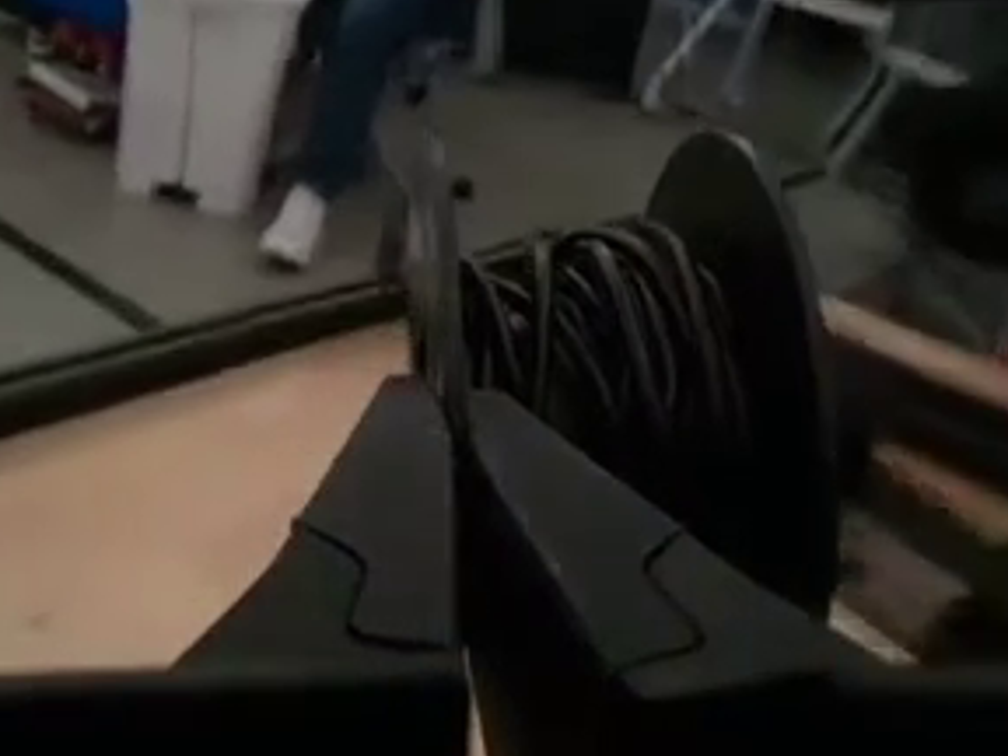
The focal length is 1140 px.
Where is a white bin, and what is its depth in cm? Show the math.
Location: (208, 26)
Edge pixels: (123, 75), (275, 99)
Span in pixels = sqrt((275 - 123)^2 + (99 - 75)^2) = 154 px
Real span ≈ 39.8 cm
Depth = focal length * real span / span in pixels = 1140 * 39.8 / 154 = 294.6 cm
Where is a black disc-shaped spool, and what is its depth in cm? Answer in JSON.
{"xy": [747, 260], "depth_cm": 14.7}
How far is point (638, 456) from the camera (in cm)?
13.7
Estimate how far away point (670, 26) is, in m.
4.54
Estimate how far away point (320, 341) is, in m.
0.55
